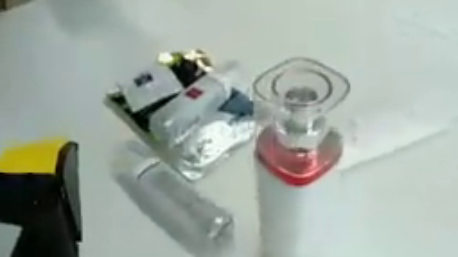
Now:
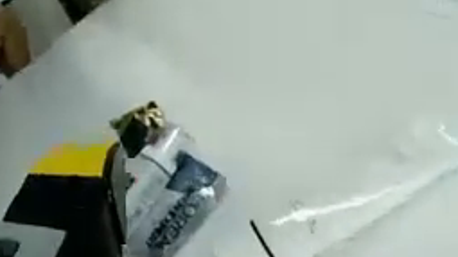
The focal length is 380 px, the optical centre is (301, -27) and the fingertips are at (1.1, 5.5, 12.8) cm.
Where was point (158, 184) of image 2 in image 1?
[216, 103]
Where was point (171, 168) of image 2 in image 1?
[227, 94]
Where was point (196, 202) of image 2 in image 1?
[244, 125]
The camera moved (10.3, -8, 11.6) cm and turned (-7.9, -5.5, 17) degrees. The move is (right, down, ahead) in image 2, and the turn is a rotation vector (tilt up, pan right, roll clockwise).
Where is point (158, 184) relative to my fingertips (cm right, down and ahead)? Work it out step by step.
In image 1: (216, 103)
Lens distortion: too large to triangulate
Depth ≈ 26.2 cm
Right of the camera ≈ -11.8 cm
Down from the camera ≈ 17.3 cm
From the fingertips = (right, down, depth) − fingertips = (-11.8, 17.3, 26.2) − (1.1, 5.5, 12.8) = (-12.9, 11.8, 13.4) cm
If I closed now, would that point be between the fingertips? no
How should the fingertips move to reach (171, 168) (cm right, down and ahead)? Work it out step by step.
In image 1: (227, 94)
Lens distortion: too large to triangulate
Depth ≈ 27.7 cm
Right of the camera ≈ -11.0 cm
Down from the camera ≈ 16.4 cm
From the fingertips = (right, down, depth) − fingertips = (-11.0, 16.4, 27.7) − (1.1, 5.5, 12.8) = (-12.1, 10.9, 14.9) cm
If I closed now, would that point be between the fingertips? no
